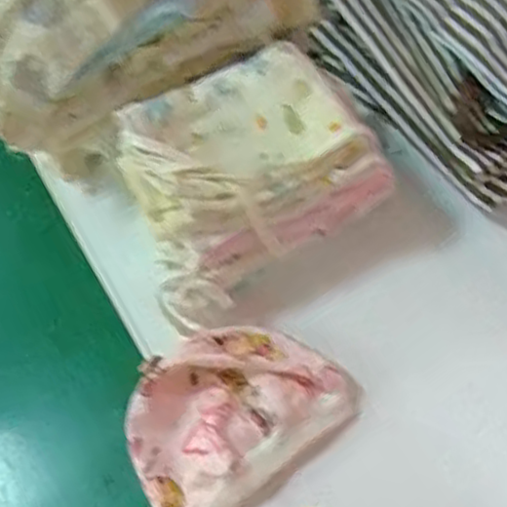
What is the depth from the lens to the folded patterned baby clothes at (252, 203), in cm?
49.7
